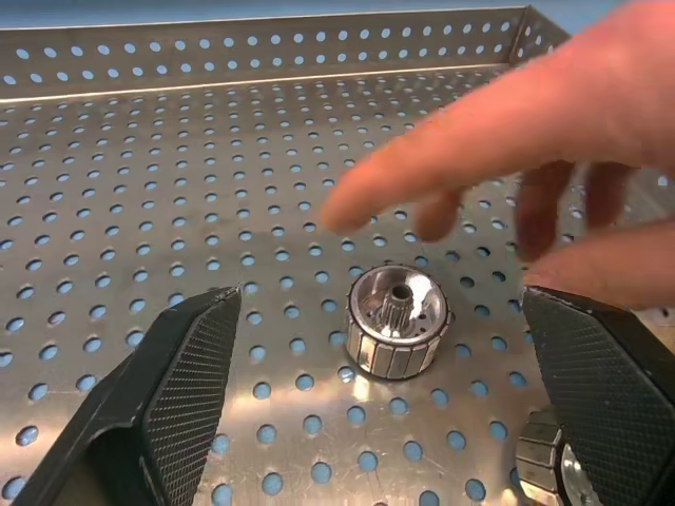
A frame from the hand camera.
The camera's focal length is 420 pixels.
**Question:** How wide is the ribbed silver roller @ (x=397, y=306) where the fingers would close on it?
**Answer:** 3.7 cm

